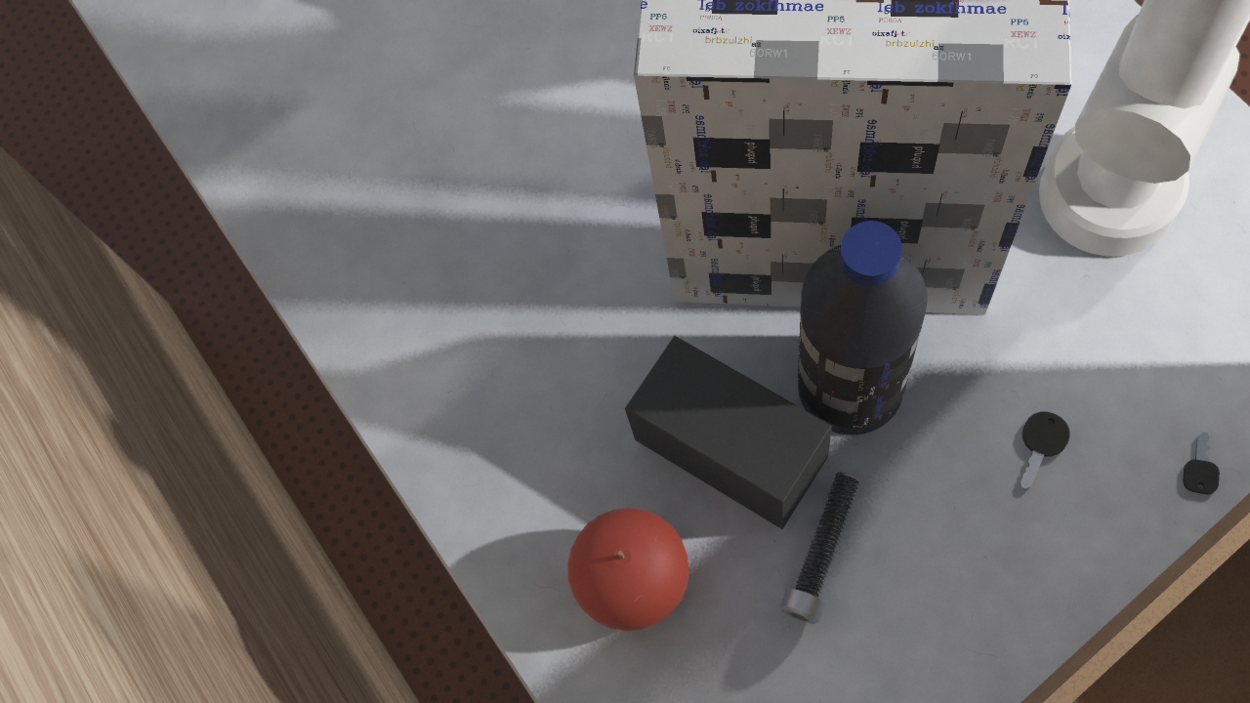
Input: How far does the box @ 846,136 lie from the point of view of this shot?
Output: Around 26.4 in.
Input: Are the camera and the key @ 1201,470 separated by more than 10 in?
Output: Yes.
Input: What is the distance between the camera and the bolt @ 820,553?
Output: Around 31.7 in.
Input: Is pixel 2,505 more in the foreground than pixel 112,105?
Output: Yes.
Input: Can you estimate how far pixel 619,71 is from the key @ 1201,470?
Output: Around 18.3 in.
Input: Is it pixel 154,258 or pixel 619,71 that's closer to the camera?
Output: Pixel 619,71.
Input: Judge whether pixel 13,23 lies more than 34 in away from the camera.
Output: Yes.
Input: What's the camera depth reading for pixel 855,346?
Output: Around 28.0 in.
